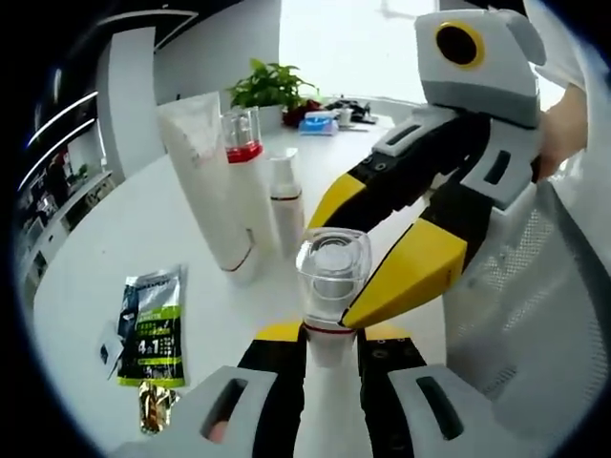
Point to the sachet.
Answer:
[150,330]

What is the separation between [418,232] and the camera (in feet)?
0.212

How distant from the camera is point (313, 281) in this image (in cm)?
7.2

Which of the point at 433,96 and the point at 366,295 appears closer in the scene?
the point at 366,295

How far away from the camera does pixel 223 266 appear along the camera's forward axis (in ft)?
0.566

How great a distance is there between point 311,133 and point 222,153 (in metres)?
0.658

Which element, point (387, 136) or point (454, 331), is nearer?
point (387, 136)

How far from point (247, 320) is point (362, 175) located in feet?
0.535

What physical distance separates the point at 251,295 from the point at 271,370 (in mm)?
145

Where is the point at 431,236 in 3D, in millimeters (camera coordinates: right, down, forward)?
(36, 0, 62)

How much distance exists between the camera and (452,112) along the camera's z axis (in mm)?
88

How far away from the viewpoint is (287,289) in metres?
0.201

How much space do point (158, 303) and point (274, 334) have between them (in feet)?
0.639

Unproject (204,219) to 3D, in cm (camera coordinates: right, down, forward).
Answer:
(-9.3, -1.2, 13.6)

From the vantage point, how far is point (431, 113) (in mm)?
98

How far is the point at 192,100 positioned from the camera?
0.301ft

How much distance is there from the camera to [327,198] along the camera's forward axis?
98mm
